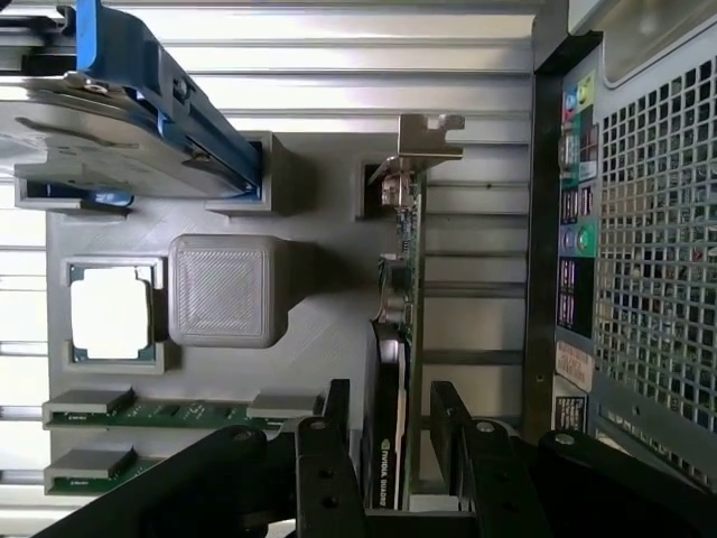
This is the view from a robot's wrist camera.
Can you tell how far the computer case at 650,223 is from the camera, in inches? The computer case at 650,223 sits about 6.3 in away.
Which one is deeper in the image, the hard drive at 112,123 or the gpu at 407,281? The gpu is further.
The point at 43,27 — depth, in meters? About 0.097 m from the camera.
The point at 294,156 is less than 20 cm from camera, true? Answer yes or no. no
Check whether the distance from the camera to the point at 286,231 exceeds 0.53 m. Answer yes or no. no
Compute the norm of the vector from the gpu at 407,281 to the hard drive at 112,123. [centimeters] roughly 11.6 cm
